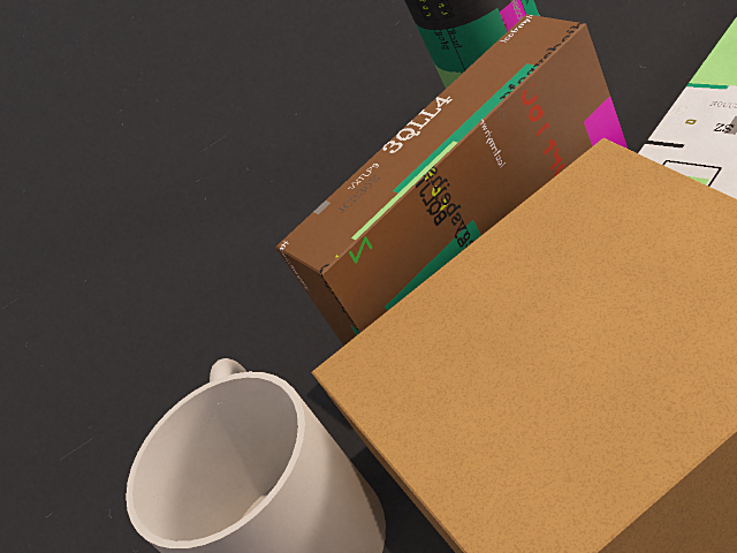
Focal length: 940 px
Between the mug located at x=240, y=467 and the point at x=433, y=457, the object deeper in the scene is the mug located at x=240, y=467.
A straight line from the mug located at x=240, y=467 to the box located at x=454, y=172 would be 16.6 centimeters long.
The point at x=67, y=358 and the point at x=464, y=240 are 29.8 centimeters apart.
